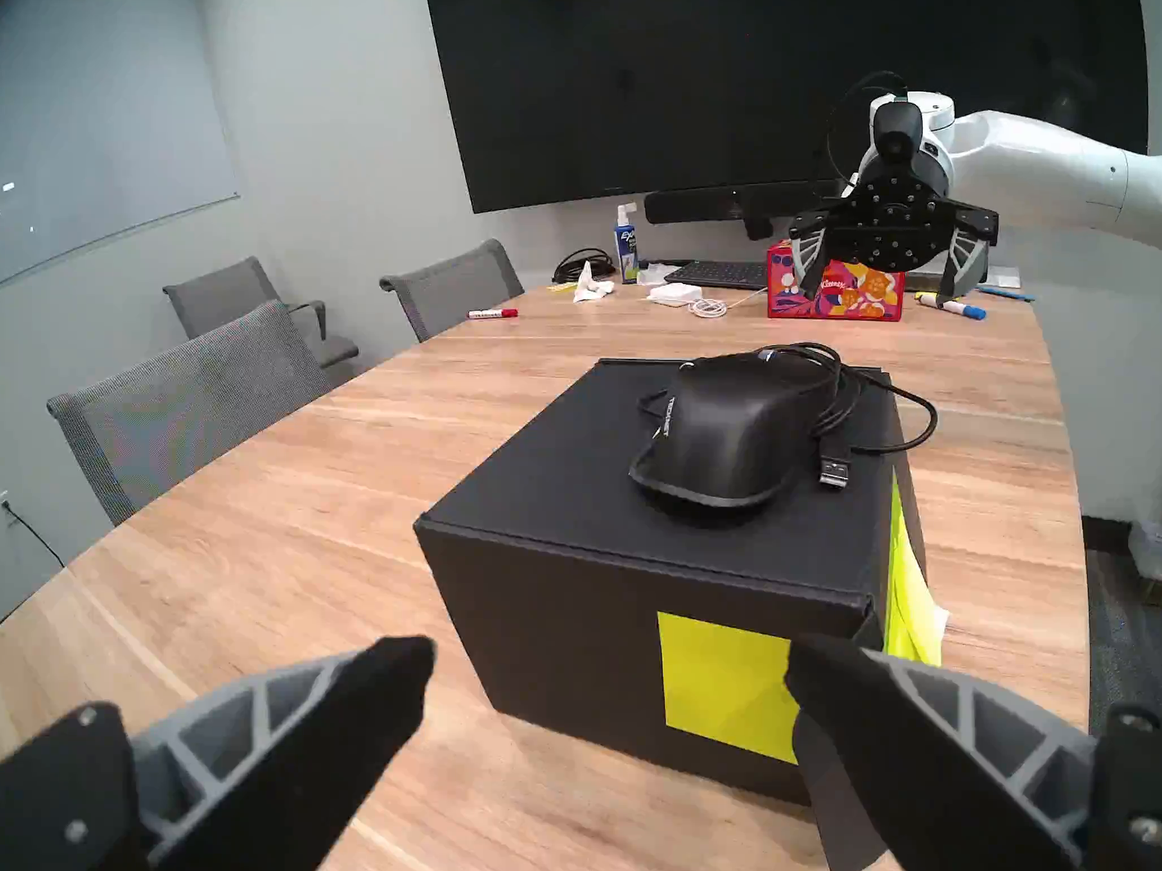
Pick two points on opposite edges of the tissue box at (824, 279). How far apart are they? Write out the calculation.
Actual span ≈ 22.3 cm
Opposite edges: (766, 278), (903, 282)
Span in pixels = √((903 - 766)² + (282 - 278)²) = 137 px
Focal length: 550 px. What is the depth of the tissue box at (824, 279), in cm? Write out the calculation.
Distance = focal length × actual span / span in pixels = 550 × 22.3 / 137 = 89.5 cm
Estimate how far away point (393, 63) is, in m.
1.528
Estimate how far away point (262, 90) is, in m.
1.802
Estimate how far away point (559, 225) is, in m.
1.611
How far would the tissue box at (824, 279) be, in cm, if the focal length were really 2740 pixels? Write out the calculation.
Distance = focal length × actual span / span in pixels = 2740 × 22.3 / 137 = 446.0 cm
